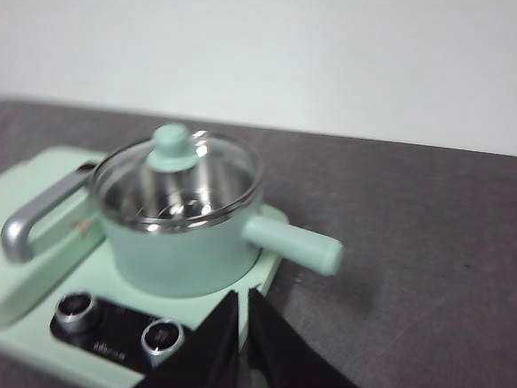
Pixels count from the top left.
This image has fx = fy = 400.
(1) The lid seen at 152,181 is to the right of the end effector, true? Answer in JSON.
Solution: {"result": false}
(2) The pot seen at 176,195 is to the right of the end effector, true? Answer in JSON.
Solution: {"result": false}
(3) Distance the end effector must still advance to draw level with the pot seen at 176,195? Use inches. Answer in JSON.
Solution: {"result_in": 11.7}
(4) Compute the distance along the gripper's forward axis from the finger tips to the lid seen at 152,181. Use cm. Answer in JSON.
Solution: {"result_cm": 29.7}
